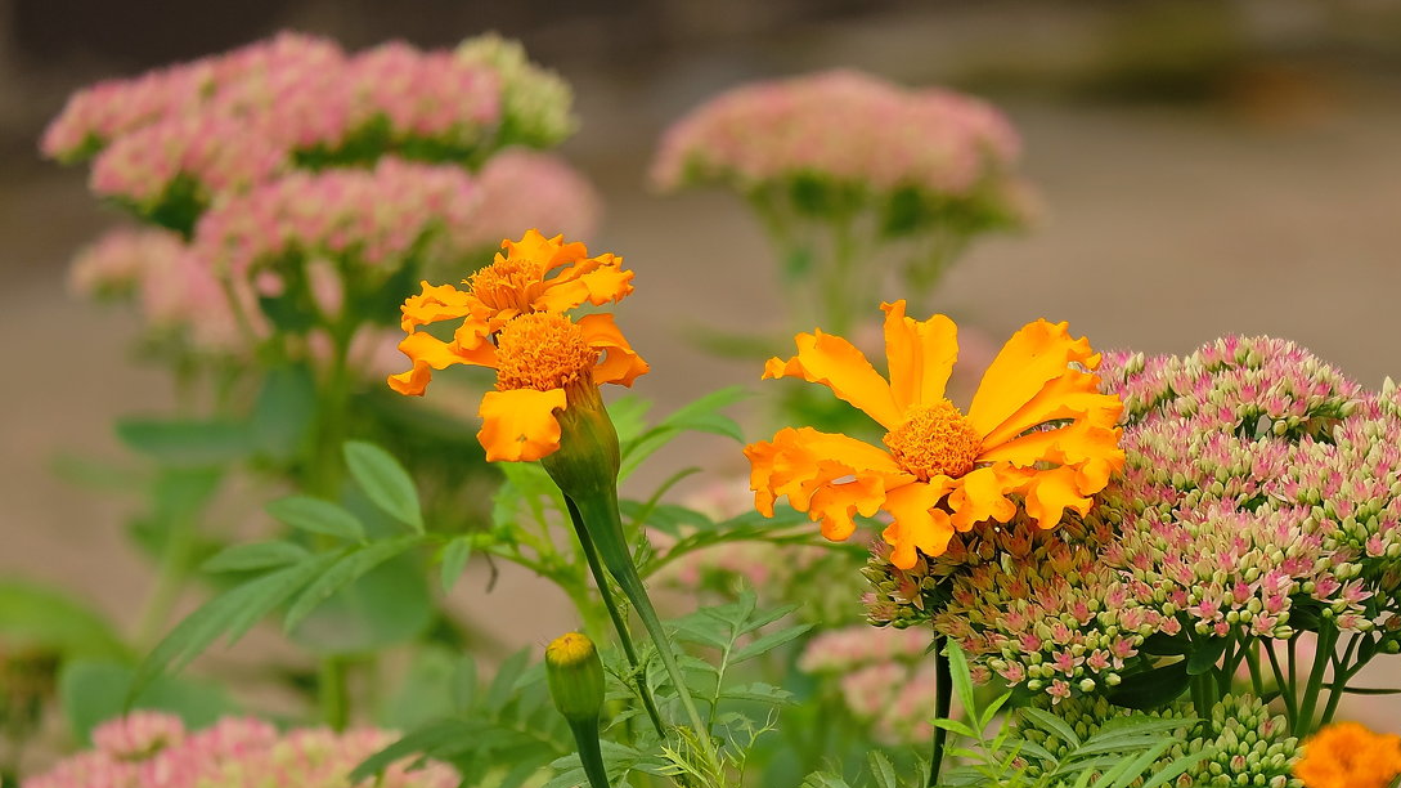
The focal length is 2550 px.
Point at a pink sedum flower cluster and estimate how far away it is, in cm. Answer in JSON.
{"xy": [1217, 523], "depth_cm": 29.7}
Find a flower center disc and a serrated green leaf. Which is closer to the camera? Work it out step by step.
Flower center disc: pixel (543, 353), depth ~ 29.5 cm
Serrated green leaf: pixel (232, 613), depth ~ 37.4 cm
Compare the depths: 29.5 < 37.4
Answer: flower center disc
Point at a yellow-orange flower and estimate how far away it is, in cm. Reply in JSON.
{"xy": [943, 444], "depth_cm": 30.1}
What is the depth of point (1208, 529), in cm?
29.7
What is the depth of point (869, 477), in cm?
29.7
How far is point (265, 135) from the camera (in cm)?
55.1
